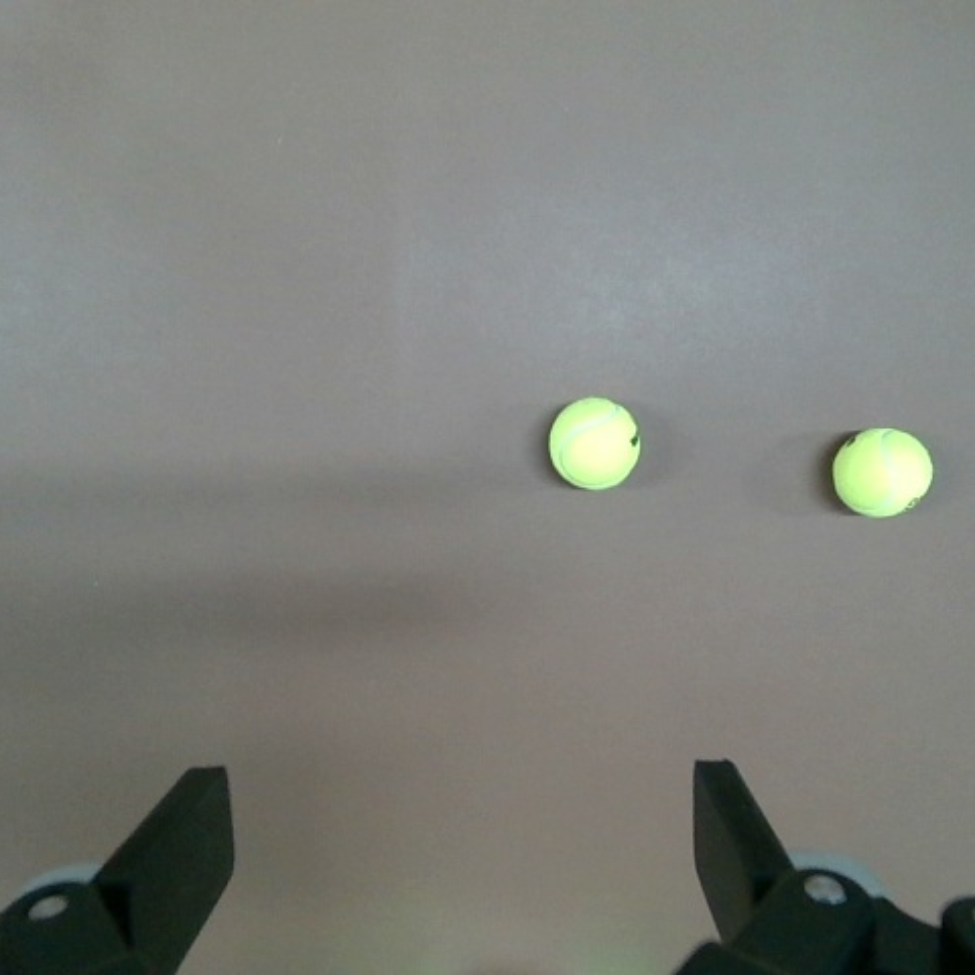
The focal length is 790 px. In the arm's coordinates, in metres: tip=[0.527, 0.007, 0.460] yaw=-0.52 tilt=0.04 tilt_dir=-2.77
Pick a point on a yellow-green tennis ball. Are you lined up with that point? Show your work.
Yellow-green tennis ball: pixel (594, 431)
Where the gripper would land: (508, 482)
Error right in the picture ≈ 0.062 m
Error up in the picture ≈ 0.043 m
Picture right, in the arm's axes = (cos(yaw), sin(yaw)) = (cos(-0.52), sin(-0.52)) = (0.868, -0.497)
Picture up, in the arm's axes = (-sin(yaw), cos(yaw)) = (0.497, 0.868)
Move = error right × picture right + error up × picture up = 0.062 × (0.868, -0.497) + 0.043 × (0.497, 0.868) = (0.075, 0.007) m
Target = tip + move = (0.527, 0.007) + (0.075, 0.007) = (0.602, 0.014) m
Length of the move = √(0.075² + 0.007²) = 0.075 m
Lined up (within 0.02 m)? 0.075 ≥ 0.02, so no
